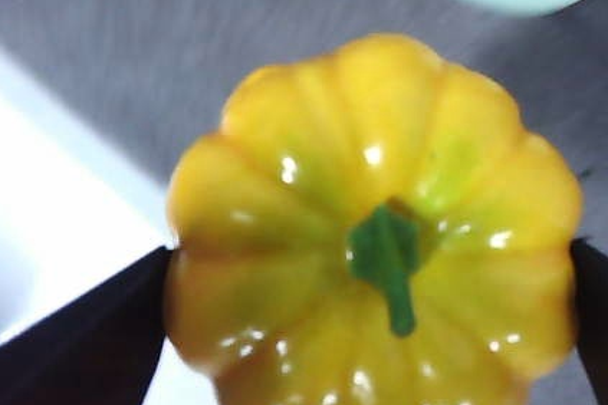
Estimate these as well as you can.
[request] whats the distance gripper tips -> the yellow ribbed pumpkin
Give it in metres. Return JSON.
[reply] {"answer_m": 0.028}
